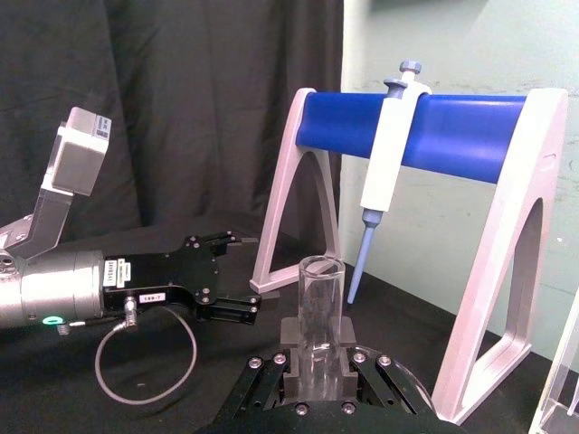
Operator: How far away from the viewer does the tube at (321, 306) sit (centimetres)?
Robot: Its depth is about 13.8 cm.
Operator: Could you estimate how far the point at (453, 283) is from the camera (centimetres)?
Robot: That's 80.1 cm.
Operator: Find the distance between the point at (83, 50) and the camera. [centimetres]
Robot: The depth is 56.4 cm.
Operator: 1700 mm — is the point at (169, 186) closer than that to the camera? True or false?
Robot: true
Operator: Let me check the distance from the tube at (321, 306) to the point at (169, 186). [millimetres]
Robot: ~649 mm
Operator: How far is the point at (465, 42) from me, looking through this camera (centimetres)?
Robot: Approximately 65.4 cm.
